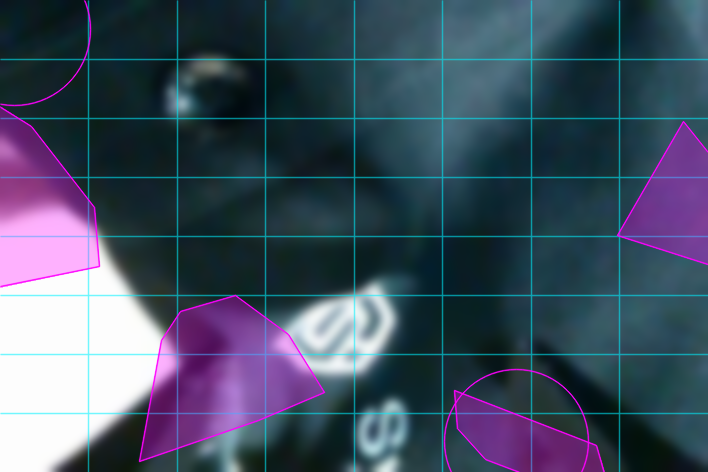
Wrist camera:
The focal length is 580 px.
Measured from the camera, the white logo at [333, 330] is 97 millimeters away.
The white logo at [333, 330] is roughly 19 millimeters across.
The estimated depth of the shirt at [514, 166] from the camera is 103 millimeters.
